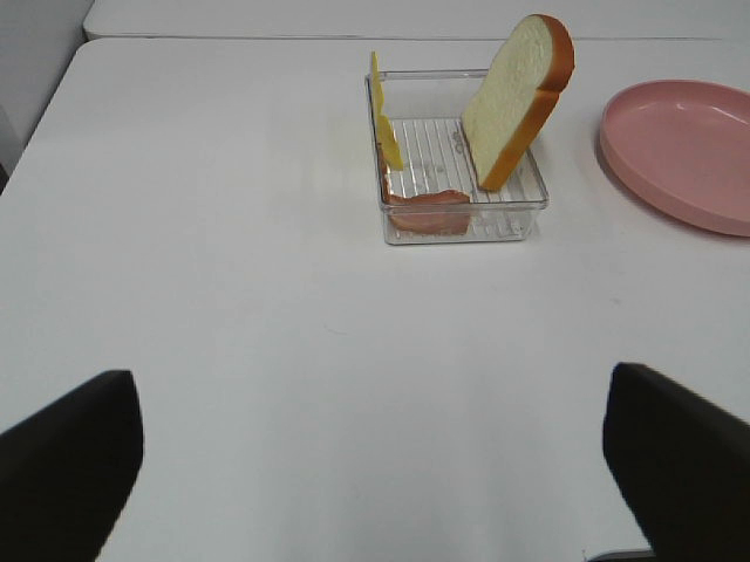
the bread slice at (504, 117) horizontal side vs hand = right
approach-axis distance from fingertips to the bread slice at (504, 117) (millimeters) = 401
